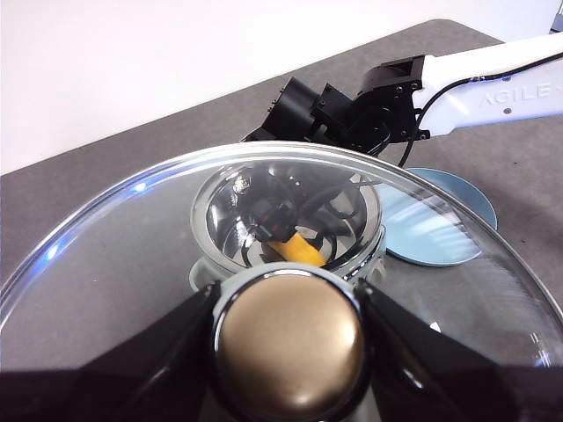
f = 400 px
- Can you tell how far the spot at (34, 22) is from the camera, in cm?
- About 65.4 centimeters from the camera.
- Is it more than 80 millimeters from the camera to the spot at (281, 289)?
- Yes
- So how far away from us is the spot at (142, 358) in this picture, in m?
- Roughly 0.083 meters from the viewpoint.
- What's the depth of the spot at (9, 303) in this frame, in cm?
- Estimated at 15.1 centimeters.
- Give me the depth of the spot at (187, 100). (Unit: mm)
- 900 millimeters or so.
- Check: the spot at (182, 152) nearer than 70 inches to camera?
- Yes
